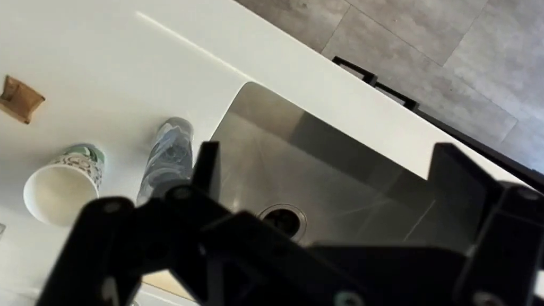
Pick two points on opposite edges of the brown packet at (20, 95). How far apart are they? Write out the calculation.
Real size ~ 4.9 cm
Opposite edges: (9, 114), (27, 85)
Apparent size = sqrt((27 - 9)**2 + (114 - 85)**2) = 34 px
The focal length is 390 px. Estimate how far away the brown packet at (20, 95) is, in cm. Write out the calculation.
Distance = focal length * real size / apparent size = 390 * 4.9 / 34 = 56.2 cm
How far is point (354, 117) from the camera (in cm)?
62.3
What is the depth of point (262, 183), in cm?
84.1
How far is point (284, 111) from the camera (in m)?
0.787
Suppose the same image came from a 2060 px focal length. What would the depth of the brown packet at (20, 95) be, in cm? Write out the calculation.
Distance = focal length * real size / apparent size = 2060 * 4.9 / 34 = 296.9 cm
